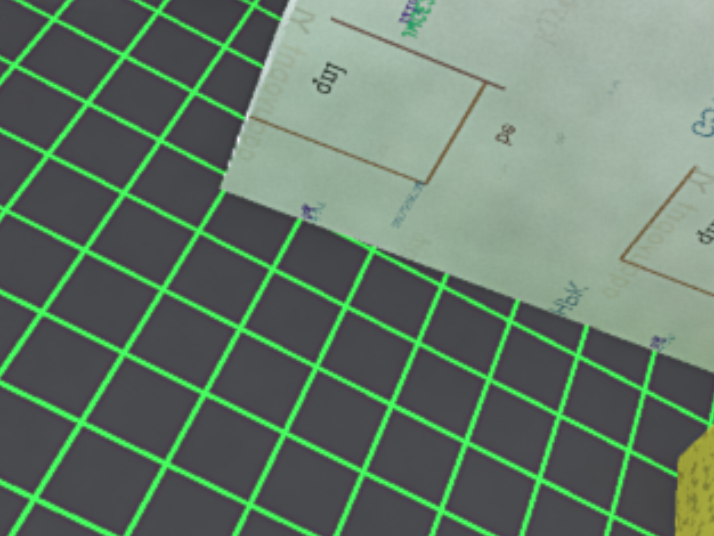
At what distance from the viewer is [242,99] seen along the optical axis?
15.28 inches

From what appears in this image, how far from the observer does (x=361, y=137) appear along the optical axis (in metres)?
0.341

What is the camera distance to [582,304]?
1.227ft

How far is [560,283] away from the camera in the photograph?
36.9 cm

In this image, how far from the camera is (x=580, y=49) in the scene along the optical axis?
0.305 meters

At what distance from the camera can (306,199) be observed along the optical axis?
1.191 feet

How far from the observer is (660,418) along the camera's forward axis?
0.371 meters
